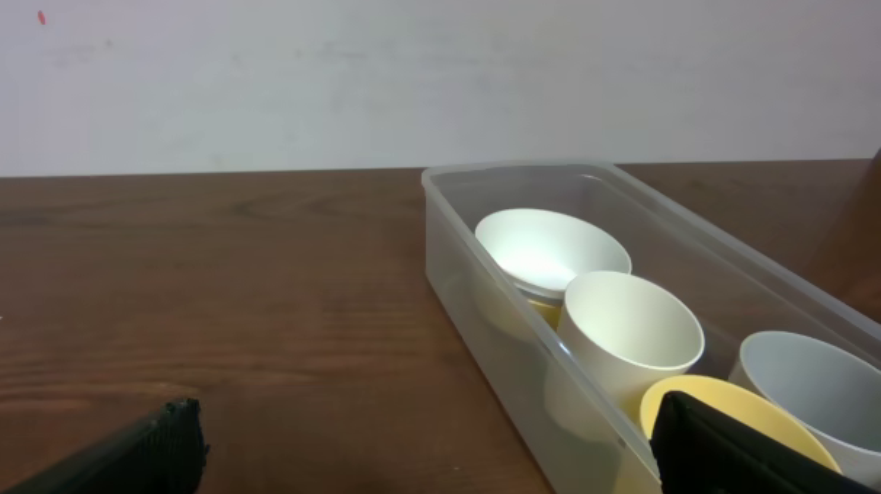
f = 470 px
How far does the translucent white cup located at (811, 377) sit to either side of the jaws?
0.214 m right

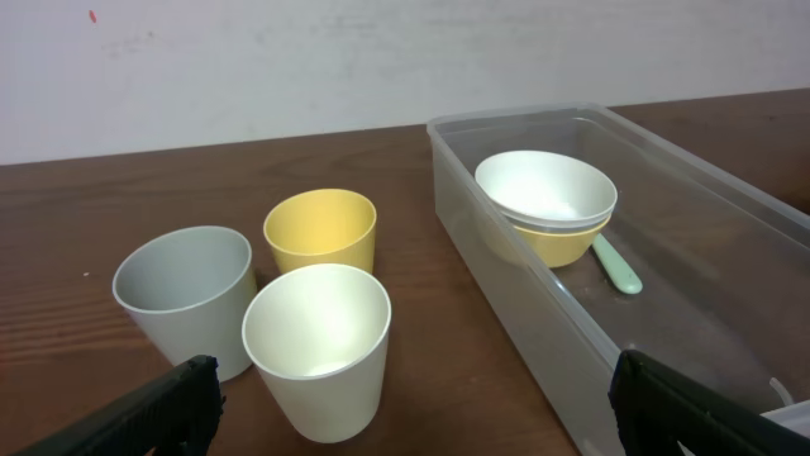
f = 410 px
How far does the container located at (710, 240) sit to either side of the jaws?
0.232 m right

